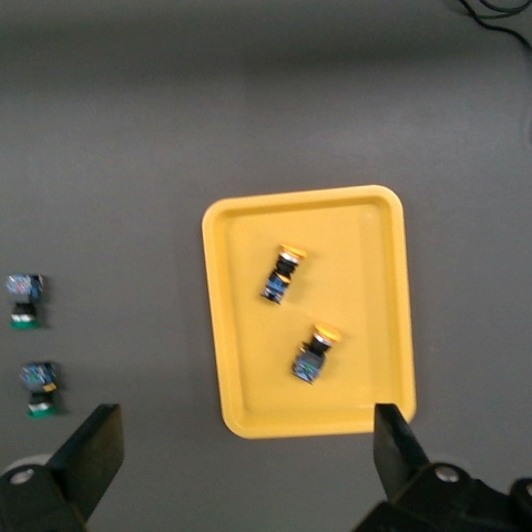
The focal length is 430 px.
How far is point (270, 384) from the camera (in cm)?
62.3
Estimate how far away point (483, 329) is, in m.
0.593
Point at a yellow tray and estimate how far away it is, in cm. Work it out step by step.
Location: (349, 283)
Edges: (299, 192), (322, 433)
Span in pixels = √((322 − 299)² + (433 − 192)²) = 242 px
True span ≈ 33.4 cm
Depth = focal length × true span ÷ span in pixels = 430 × 33.4 ÷ 242 = 59.3 cm
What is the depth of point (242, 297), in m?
0.612
